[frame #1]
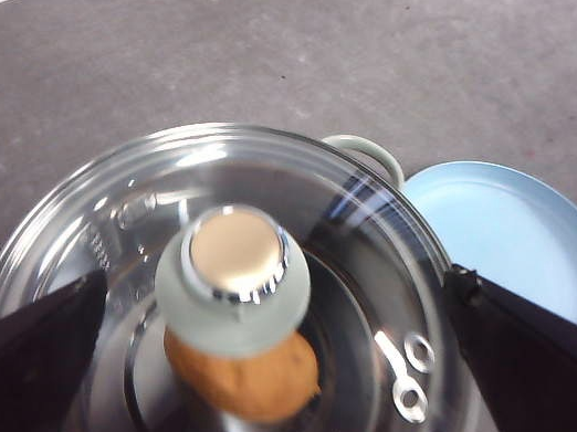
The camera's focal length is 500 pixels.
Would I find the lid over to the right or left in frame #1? right
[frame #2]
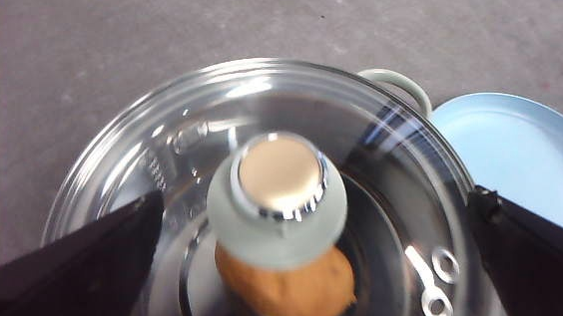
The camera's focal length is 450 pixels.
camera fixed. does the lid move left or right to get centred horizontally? left
